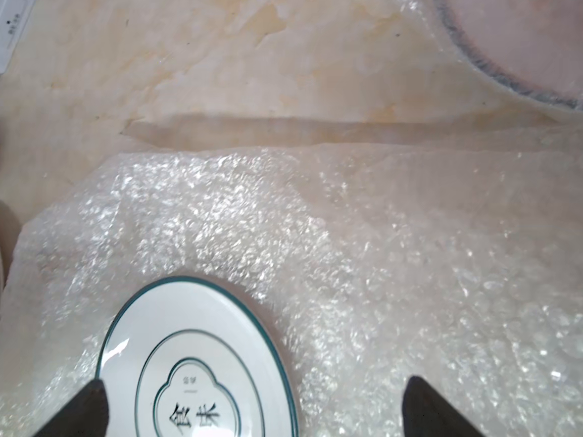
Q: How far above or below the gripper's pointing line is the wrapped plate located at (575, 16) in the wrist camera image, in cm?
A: Up: 9.4 cm.
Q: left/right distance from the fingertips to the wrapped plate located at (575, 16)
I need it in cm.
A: Right: 17.1 cm.
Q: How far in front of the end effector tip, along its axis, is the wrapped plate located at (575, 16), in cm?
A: ~14.0 cm.
